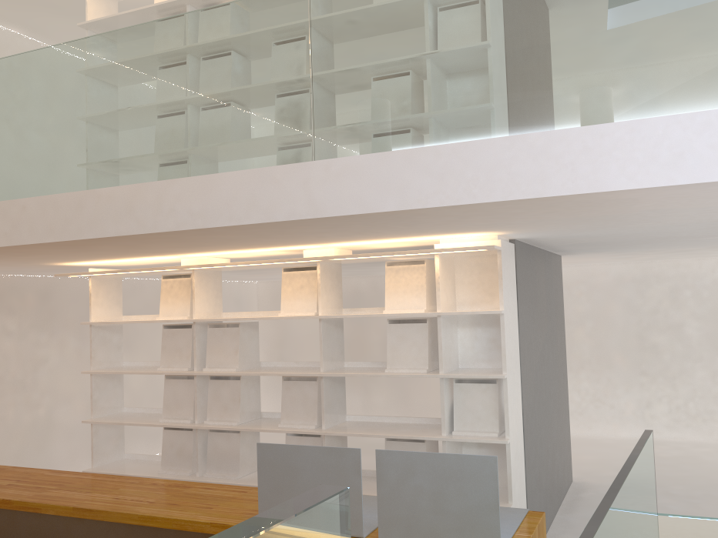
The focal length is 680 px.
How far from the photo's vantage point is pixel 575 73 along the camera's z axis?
235 cm

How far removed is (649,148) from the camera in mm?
2141

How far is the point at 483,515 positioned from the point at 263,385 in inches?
268

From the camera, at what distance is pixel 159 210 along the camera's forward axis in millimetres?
2939

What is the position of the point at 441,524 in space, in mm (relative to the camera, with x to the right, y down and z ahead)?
(296, 912, 2435)

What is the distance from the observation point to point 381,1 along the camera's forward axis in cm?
266

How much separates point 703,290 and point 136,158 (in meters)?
5.87

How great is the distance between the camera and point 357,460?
2.58m

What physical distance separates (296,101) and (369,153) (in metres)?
0.41

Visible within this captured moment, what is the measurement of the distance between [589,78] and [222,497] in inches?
94.5

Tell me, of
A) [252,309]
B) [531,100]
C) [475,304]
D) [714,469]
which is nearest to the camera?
[531,100]

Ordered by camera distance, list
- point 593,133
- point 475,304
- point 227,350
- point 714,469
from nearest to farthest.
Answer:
point 593,133
point 475,304
point 227,350
point 714,469

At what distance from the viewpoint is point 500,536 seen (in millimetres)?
2347

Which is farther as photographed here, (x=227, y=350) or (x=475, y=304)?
(x=227, y=350)

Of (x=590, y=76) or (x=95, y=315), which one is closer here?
(x=590, y=76)

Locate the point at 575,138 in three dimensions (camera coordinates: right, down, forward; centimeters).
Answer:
(72, -43, 224)

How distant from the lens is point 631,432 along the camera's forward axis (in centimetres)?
708

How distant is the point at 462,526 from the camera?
7.89ft

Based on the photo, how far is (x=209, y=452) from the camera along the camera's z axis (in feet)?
14.2

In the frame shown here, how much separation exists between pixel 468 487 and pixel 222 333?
2326mm

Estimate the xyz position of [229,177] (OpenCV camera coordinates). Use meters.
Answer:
(-0.53, -0.37, 2.80)

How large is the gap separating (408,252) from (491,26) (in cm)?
138

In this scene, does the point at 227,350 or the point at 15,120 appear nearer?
the point at 15,120
